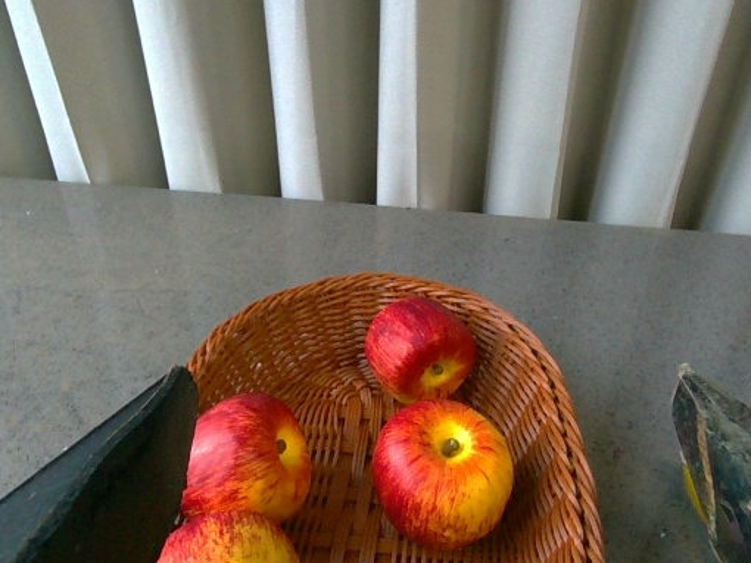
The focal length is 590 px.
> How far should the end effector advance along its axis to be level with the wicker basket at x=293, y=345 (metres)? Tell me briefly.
The approach depth from the fingertips to the wicker basket at x=293, y=345 is about 0.265 metres.
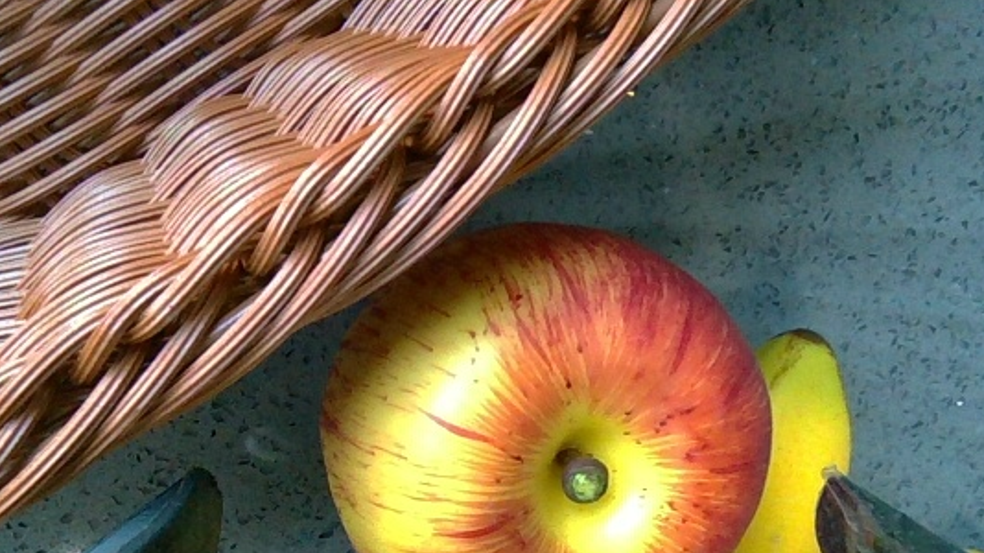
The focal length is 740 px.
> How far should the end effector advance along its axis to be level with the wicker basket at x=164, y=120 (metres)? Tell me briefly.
The approach depth from the fingertips to the wicker basket at x=164, y=120 is about 0.061 metres.
